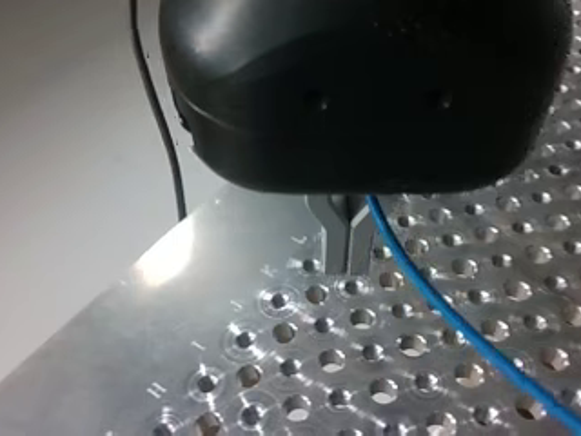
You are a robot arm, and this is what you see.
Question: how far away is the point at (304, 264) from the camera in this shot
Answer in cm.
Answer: 21.6 cm

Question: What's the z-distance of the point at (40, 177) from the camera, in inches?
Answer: 54.3 in

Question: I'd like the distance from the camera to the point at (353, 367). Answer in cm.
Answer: 18.3 cm

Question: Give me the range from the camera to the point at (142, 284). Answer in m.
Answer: 0.216 m

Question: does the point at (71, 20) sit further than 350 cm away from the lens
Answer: no

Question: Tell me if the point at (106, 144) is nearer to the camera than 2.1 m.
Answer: yes

